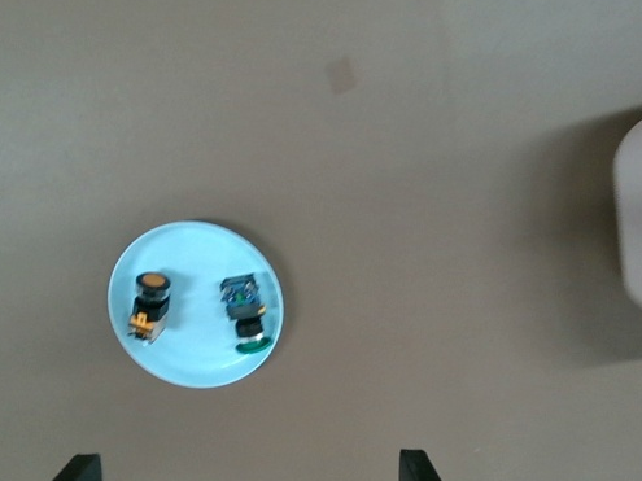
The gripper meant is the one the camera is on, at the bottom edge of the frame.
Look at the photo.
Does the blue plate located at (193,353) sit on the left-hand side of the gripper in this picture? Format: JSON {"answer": true}
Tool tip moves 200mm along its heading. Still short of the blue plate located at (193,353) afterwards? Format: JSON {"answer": true}
